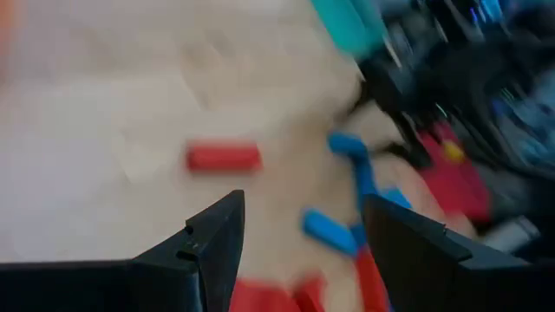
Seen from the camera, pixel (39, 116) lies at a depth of 7.9 inches.
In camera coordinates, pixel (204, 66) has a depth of 12.9 inches.
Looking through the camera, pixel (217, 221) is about 3.1 inches away.
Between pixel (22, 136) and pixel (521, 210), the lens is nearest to pixel (22, 136).
